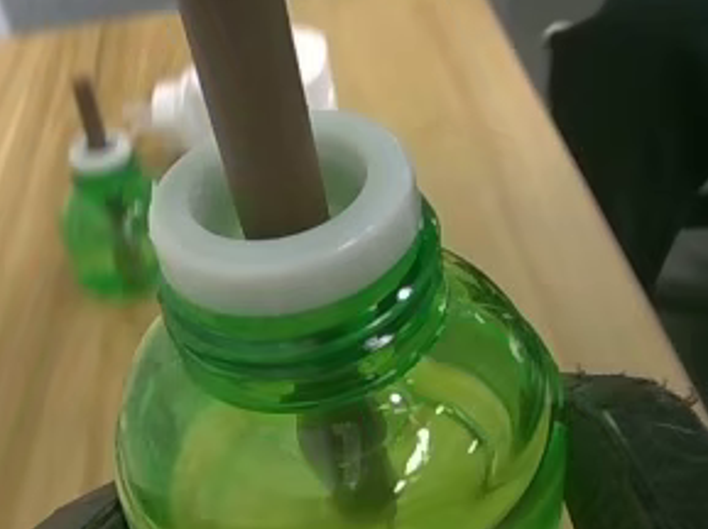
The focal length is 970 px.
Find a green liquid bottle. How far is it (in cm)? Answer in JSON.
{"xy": [109, 204], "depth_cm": 35.0}
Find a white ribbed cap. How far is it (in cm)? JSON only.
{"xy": [226, 273], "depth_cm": 7.2}
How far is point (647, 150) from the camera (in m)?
0.844
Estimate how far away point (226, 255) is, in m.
0.072
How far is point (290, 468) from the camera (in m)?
0.080
